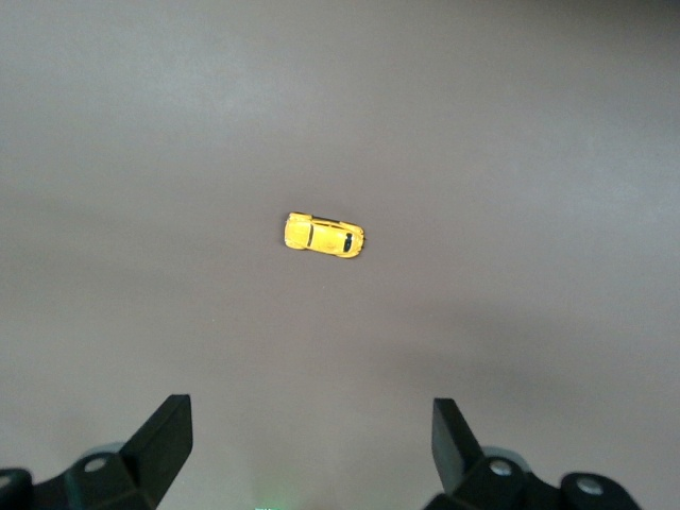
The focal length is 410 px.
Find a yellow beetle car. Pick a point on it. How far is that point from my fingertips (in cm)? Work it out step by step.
Where the fingertips would meet: pixel (315, 406), depth ≈ 16.4 cm
Yellow beetle car: pixel (308, 233), depth ≈ 54.4 cm
Forward = object depth - fingertip depth = 54.4 - 16.4 = 38.0 cm
Right of the fingertips ≈ -3.4 cm
Down from the fingertips ≈ -9.1 cm
Distance = √(forward² + right² + down²) = √(38.0² + (-3.4)² + (-9.1)²) = 39.2 cm
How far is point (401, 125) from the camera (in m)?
0.54
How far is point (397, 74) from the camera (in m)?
0.53
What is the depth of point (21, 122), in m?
0.56
